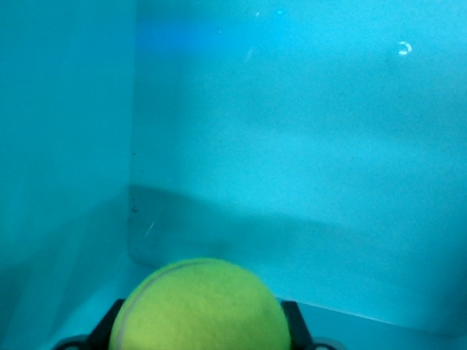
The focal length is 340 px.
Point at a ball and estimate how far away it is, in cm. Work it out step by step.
Position in the image: (200, 332)
Edges: (113, 328), (288, 328)
Size in pixels = 288 - 113 = 175 px
True size ≈ 6.6 cm
Distance from the camera = focal length · true size / size in pixels = 340 · 6.6 / 175 = 12.8 cm
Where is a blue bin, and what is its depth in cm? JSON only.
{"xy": [307, 132], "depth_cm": 16.0}
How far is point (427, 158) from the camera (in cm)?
15.8
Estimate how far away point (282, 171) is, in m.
0.172
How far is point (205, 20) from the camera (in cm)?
14.0
